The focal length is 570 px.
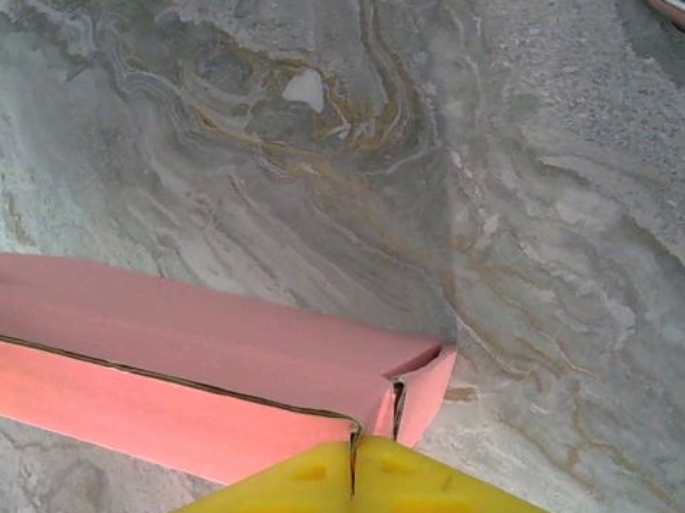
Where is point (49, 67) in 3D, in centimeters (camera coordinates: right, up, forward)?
(-15.8, 10.2, 30.2)

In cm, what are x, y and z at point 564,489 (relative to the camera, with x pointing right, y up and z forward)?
(8.5, -8.9, 21.4)

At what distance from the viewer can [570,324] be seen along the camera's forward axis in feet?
0.722

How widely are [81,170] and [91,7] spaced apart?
0.293 feet

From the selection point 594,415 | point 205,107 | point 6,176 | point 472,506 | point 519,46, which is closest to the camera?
point 472,506

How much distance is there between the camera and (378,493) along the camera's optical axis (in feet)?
0.239

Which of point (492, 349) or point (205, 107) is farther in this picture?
point (205, 107)

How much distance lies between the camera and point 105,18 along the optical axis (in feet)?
0.971

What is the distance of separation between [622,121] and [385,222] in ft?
0.339

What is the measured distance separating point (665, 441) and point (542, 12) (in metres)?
0.178

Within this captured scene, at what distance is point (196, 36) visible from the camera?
11.02 inches

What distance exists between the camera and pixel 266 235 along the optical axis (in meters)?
0.258

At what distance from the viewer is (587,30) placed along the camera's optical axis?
231mm

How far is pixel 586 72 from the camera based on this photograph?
229 millimetres

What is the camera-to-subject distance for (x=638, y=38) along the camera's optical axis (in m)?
0.225

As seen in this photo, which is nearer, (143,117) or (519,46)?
(519,46)

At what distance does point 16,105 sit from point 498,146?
0.255 meters

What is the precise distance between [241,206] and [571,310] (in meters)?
0.150

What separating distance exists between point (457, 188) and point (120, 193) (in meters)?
0.166

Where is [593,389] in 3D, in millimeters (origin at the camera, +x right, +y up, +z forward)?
(97, -51, 215)

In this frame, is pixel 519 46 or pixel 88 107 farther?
pixel 88 107

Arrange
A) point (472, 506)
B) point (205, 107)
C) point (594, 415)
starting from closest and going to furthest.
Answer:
1. point (472, 506)
2. point (594, 415)
3. point (205, 107)

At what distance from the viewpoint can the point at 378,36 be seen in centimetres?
25.5
